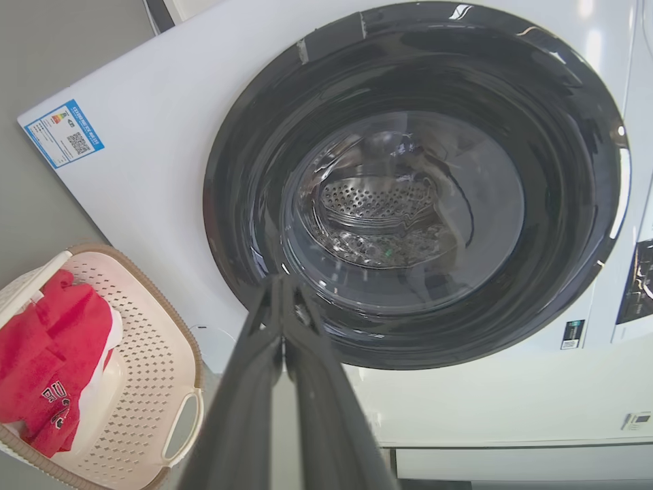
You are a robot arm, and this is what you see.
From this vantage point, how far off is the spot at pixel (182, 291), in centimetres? ~57 cm
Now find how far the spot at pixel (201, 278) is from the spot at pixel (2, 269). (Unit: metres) ~0.27 m
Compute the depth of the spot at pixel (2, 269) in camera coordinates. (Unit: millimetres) ~377 mm
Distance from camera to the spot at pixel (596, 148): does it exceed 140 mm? Yes
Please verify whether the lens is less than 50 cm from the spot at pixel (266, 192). Yes
